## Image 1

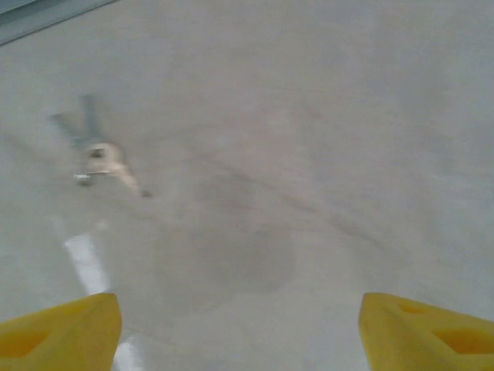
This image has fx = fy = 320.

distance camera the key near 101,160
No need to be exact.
18 cm
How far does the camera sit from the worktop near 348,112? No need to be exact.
19 cm
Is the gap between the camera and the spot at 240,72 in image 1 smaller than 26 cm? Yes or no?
yes
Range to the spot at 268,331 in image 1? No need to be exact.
18 cm
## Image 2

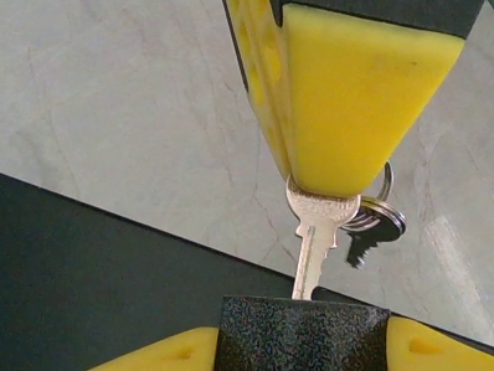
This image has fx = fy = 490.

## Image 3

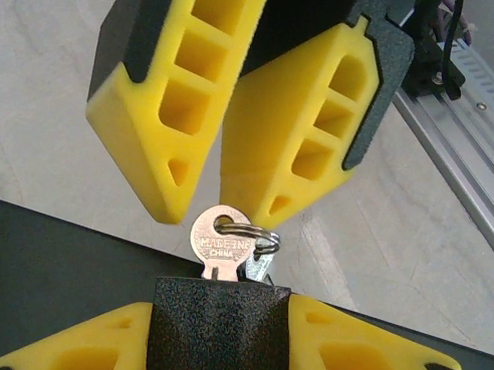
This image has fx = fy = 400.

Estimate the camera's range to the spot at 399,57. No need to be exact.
11 cm
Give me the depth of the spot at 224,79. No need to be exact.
9 cm
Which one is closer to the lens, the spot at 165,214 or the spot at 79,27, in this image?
the spot at 165,214
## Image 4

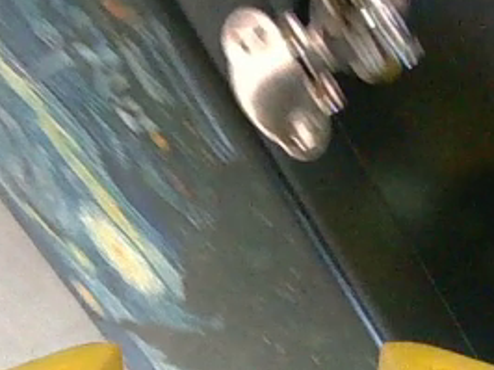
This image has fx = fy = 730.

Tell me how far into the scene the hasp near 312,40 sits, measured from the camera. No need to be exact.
11 cm
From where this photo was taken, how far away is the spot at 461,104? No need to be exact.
13 cm
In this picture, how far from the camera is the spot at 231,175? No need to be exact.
12 cm
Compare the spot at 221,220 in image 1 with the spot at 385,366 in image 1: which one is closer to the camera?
the spot at 385,366 in image 1
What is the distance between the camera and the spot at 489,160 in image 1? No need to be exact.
19 cm
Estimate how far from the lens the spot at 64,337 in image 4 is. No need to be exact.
28 cm
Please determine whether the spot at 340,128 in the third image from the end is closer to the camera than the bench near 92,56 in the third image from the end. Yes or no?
yes
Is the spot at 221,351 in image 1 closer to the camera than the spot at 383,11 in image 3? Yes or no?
no
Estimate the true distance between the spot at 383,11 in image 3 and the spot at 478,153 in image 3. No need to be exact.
35 cm
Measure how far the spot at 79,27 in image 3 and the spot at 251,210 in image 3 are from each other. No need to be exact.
39 cm
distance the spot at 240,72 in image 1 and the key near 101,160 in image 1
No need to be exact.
9 cm
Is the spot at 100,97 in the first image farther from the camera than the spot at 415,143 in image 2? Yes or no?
no
